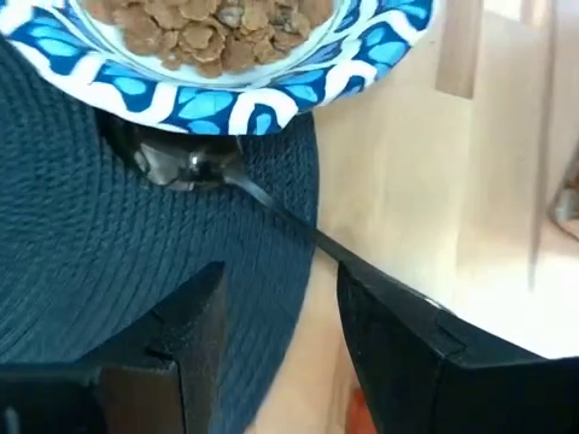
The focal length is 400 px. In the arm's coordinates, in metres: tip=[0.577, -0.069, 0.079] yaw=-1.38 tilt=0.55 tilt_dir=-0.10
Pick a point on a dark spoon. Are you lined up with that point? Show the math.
Dark spoon: pixel (186, 165)
Spot straight below the gripper: (250, 281)
Error right in the image: about -0.028 m
Error up in the image: about 0.049 m
Image right, in the arm's axes = (cos(yaw), sin(yaw)) = (cos(-1.38), sin(-1.38)) = (0.190, -0.982)
Image up, in the arm's axes = (-sin(yaw), cos(yaw)) = (0.982, 0.190)
Move = error right * image right + error up * image up = -0.028 * (0.190, -0.982) + 0.049 * (0.982, 0.190) = (0.043, 0.037) m
New position = tip + move = (0.577, -0.069) + (0.043, 0.037) = (0.620, -0.032) m
Distance to move = sqrt(0.043^2 + 0.037^2) = 0.057 m
Lined up (within 0.02 m)? 0.057 >= 0.02, so no
